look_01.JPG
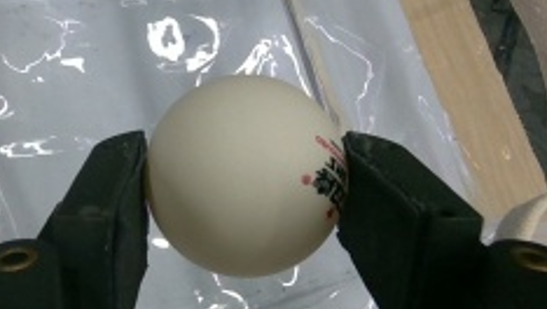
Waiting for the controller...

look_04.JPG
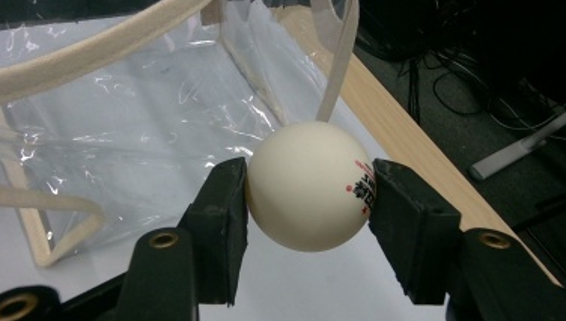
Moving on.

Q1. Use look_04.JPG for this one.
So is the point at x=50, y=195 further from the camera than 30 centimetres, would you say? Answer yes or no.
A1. No.

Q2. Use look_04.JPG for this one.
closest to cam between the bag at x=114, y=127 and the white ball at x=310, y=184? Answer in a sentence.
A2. I'd say the white ball.

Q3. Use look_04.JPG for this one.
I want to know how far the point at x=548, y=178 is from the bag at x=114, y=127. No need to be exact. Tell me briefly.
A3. Estimated: 165 centimetres.

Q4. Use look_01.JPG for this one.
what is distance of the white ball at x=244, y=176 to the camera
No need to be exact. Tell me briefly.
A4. 8 centimetres or so.

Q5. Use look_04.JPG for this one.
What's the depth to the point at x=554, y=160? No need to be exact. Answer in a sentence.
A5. Its depth is about 142 centimetres.

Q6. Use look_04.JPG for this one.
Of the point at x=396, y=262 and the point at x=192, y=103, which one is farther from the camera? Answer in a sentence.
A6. I think the point at x=192, y=103.

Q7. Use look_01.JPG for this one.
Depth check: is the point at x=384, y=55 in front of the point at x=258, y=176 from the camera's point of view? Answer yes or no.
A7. No.

